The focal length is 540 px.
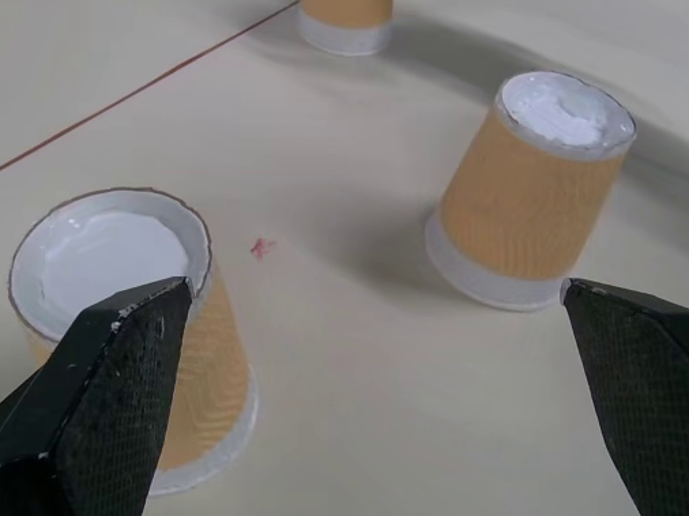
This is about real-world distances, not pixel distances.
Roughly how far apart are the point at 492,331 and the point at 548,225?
53 millimetres

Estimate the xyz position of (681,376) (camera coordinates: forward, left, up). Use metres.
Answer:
(0.070, -0.043, -0.015)

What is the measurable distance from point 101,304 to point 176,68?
29.1 centimetres

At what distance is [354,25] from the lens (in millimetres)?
345

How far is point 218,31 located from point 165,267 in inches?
10.70

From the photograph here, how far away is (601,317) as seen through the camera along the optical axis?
0.300 feet

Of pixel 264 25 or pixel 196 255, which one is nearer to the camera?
pixel 196 255

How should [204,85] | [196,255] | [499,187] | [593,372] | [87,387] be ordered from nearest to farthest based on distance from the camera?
[87,387] → [593,372] → [196,255] → [499,187] → [204,85]

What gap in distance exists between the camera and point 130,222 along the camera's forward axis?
151 mm

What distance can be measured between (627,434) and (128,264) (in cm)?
12.2

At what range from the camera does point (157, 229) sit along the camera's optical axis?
0.149m

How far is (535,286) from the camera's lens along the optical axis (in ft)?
0.787

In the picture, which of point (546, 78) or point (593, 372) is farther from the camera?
point (546, 78)

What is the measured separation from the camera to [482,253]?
0.745 feet

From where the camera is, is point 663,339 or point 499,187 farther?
point 499,187

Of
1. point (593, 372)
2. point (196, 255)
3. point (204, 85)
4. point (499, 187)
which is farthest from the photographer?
point (204, 85)

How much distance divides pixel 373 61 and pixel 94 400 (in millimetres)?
334

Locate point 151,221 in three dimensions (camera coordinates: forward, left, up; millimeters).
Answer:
(150, 55, 10)

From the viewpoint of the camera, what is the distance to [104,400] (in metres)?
0.066

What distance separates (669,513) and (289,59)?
33.3 cm

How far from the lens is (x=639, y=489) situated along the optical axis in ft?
0.261

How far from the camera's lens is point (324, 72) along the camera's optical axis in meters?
0.345

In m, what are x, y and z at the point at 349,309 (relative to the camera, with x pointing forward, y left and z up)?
(0.235, -0.002, -0.022)
